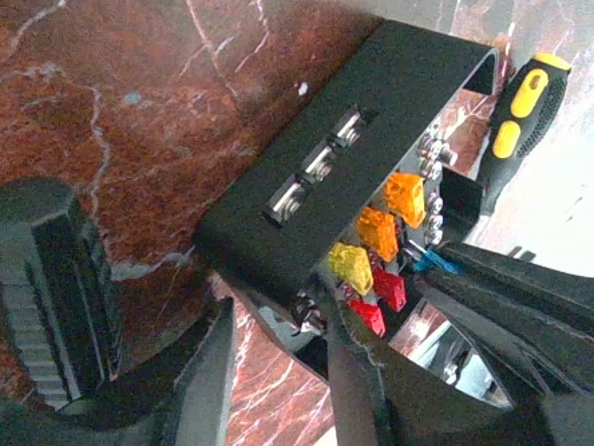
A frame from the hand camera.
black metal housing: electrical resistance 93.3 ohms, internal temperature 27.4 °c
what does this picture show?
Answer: a close-up from a gripper's camera of a black metal housing with orange, yellow and red pieces inside, on a reddish marbled surface with a screwdriver nearby.
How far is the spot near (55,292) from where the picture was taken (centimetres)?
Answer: 8.3 cm, roughly.
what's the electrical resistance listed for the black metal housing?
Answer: it's listed as 93.3 ohms.
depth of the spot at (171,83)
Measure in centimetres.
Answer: It's roughly 10.3 cm from the lens.
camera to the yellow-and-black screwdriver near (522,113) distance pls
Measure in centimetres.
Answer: The depth is 24.9 cm.
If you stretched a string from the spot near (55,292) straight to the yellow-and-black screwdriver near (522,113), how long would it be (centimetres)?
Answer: 22.8 cm
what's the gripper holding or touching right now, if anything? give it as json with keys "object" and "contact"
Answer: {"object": "black metal bracket or housing", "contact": "seems to be at or between the fingers, but a firm grip isn't clear"}
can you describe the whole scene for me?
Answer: a black bent-metal housing with three slots in its top sits at an angle on a reddish-brown marbled surface, with orange, yellow and red pieces and shiny metal parts inside it. dark gripper fingers reach in from the bottom, and other dark parts show at the left and right edges. a screwdriver lies at the upper right, where the background gets paler and washed out.
